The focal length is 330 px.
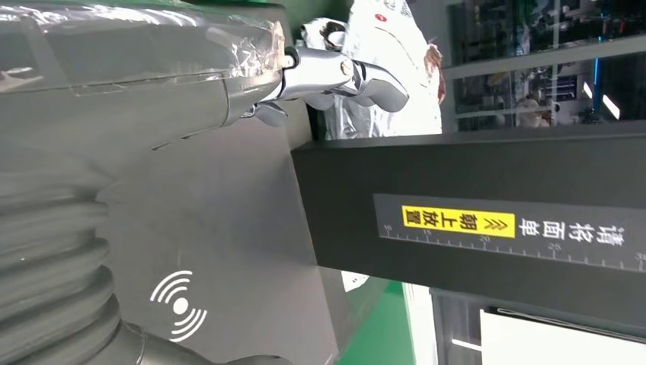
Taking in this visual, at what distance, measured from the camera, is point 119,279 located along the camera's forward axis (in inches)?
8.65

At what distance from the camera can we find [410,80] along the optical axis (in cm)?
47.5

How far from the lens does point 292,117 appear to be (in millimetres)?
374
